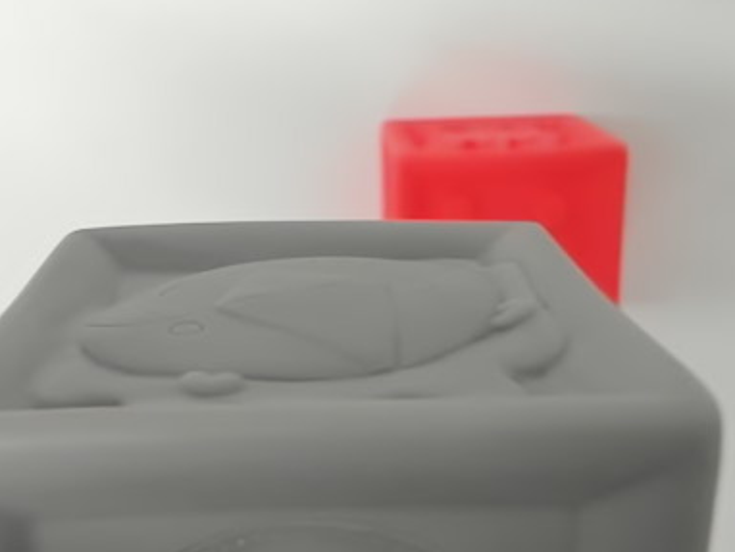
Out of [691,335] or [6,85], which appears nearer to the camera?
[6,85]

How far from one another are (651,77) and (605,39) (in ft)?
0.056

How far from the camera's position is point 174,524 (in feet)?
0.221

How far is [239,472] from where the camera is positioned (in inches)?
2.62

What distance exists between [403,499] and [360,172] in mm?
215

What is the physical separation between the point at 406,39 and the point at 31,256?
0.125 meters

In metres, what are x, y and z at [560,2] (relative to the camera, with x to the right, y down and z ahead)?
(0.052, -0.074, 0.268)

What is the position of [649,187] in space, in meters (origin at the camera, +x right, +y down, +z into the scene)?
(0.080, -0.025, 0.283)

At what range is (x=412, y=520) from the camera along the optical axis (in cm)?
6.8

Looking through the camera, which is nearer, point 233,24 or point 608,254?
point 608,254

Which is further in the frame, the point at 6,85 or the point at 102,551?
the point at 6,85

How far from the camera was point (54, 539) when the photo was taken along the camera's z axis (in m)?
0.067

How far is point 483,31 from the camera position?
0.269 metres

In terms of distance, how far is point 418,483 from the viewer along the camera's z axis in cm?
6.8

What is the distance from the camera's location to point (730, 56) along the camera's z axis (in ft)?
0.900

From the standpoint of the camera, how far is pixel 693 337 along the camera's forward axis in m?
0.297

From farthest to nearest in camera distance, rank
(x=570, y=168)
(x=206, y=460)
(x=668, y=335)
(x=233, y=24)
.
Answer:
(x=668, y=335) → (x=233, y=24) → (x=570, y=168) → (x=206, y=460)

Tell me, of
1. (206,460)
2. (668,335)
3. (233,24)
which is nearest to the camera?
(206,460)

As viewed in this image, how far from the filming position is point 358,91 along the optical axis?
0.893 ft

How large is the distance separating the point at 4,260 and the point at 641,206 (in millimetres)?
185

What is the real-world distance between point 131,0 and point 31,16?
0.091 ft

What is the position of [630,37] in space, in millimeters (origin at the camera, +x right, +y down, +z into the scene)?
(72, -65, 272)

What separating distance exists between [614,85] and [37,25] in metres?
0.160
